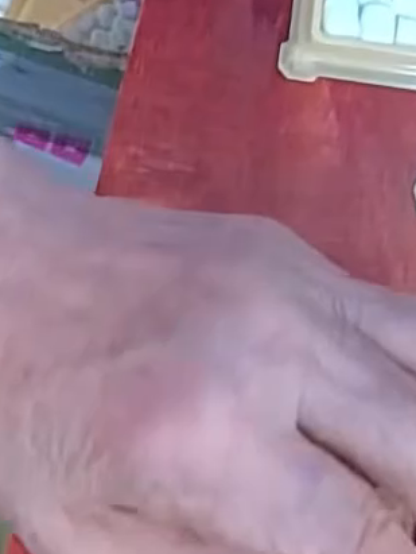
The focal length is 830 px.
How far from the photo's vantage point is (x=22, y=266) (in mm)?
171

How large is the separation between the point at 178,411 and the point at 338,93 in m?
0.13

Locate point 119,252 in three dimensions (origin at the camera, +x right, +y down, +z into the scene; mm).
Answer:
(-18, -5, 169)

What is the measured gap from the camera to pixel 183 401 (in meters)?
0.14

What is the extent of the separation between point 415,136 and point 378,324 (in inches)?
3.69

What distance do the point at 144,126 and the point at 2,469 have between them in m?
0.11

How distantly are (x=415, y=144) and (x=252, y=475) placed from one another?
0.421ft

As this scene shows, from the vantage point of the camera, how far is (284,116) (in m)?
0.24

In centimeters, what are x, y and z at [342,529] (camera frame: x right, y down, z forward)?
(2.4, 4.4, 15.3)

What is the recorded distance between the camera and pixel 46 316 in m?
0.16

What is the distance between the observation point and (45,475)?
0.16 metres

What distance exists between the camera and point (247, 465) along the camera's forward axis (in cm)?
14.5

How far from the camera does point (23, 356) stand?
0.16 meters

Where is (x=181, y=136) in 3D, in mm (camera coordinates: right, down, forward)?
(-8, -41, 239)

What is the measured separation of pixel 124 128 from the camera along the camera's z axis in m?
0.24

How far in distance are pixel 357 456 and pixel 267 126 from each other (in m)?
0.11

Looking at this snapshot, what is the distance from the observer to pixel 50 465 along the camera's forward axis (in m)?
0.16
